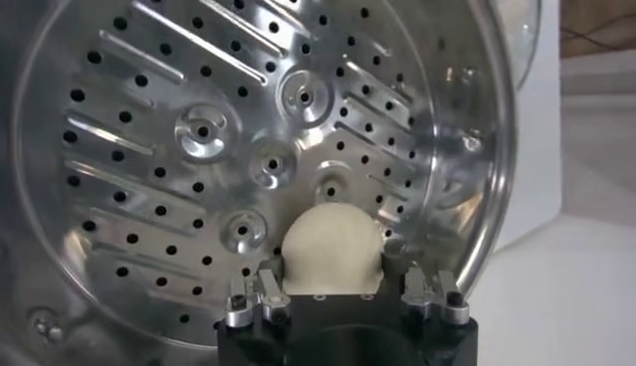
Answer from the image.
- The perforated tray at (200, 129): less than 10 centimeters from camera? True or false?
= false
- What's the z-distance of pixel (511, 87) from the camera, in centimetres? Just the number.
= 20.7
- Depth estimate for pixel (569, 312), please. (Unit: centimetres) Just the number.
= 42.9
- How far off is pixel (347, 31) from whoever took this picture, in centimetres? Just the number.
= 23.3
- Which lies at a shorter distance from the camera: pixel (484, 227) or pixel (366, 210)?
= pixel (484, 227)
